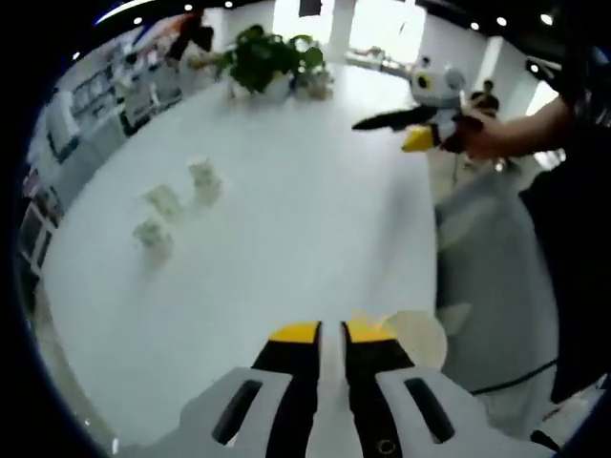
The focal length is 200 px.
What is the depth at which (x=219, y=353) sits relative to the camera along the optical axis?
19.7 cm

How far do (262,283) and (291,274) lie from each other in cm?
4.3

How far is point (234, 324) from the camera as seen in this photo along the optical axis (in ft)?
0.731

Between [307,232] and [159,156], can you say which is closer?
[307,232]

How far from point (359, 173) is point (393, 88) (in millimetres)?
1060

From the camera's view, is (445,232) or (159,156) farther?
(159,156)

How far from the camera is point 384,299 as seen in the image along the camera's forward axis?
265mm

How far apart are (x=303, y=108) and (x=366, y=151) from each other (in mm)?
321

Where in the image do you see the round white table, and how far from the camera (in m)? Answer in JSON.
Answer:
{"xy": [286, 239], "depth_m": 0.305}

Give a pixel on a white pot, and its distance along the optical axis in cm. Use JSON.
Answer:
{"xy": [277, 88], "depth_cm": 59.3}

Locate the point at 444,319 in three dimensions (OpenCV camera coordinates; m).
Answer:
(0.199, 0.142, 0.279)

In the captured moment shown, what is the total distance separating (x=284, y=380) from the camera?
0.201ft

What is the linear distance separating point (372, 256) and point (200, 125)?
2.195 ft

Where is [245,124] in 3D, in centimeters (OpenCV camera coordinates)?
(-24.2, -33.0, 51.0)

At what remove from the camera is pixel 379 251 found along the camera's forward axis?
310mm

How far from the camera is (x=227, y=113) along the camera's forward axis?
0.568 m

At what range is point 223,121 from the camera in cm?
52.6

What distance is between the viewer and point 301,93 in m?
0.667

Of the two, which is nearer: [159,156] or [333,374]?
[333,374]
